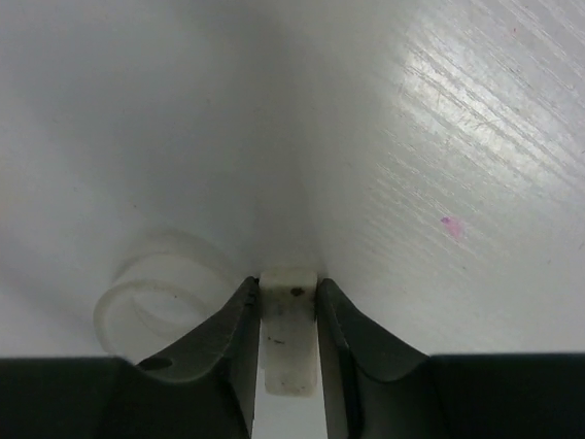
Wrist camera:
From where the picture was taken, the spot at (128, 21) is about 0.117 meters away.
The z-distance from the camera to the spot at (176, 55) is 0.120 meters.
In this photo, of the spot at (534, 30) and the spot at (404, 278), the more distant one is the spot at (404, 278).
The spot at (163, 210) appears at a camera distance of 0.142 meters.
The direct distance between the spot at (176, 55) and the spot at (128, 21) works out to 0.016 meters.
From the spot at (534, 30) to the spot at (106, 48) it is 0.121 meters.
